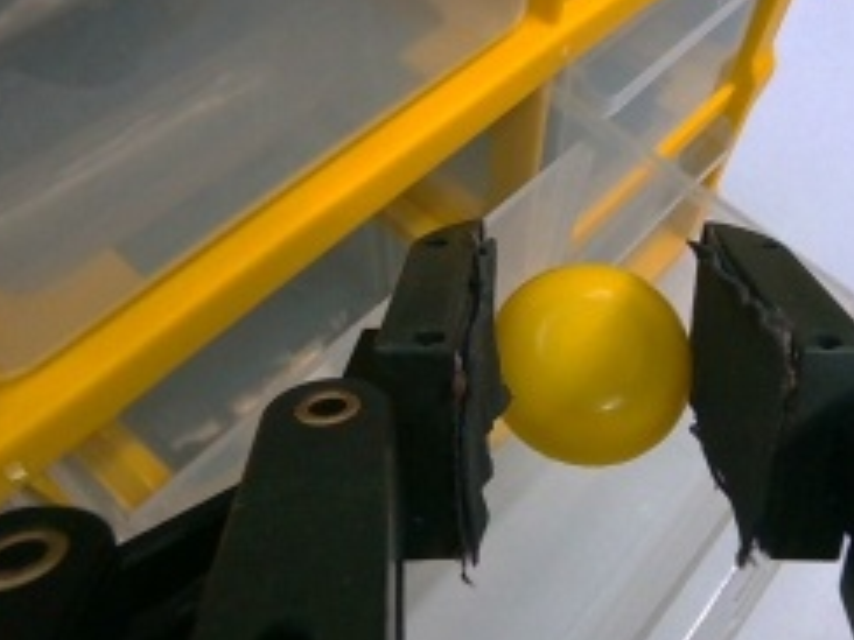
Prompt: I'd like to know the width of the yellow ball near (589,337). Reply in plain English.
Response: 23 mm

Prompt: In this picture, how far from the camera is the yellow ball near (589,337)? Reply in plain English.
Response: Its depth is about 89 mm.

